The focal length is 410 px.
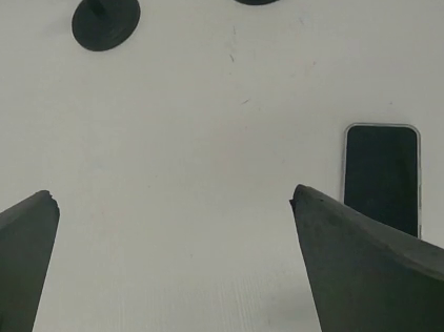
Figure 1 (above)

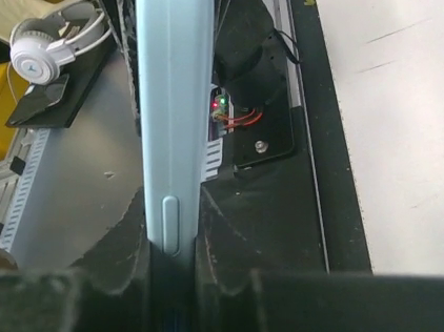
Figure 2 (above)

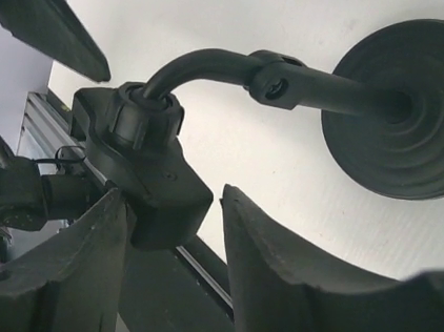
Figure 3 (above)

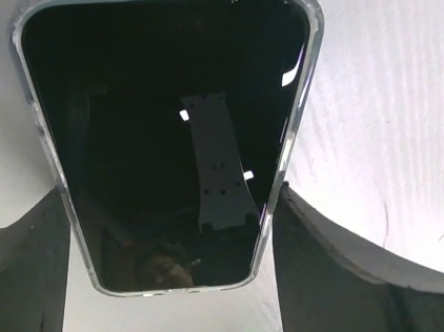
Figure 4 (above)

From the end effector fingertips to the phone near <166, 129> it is 40 millimetres.
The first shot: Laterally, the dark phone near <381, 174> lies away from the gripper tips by 217 millimetres to the right.
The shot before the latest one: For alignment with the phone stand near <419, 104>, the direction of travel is right.
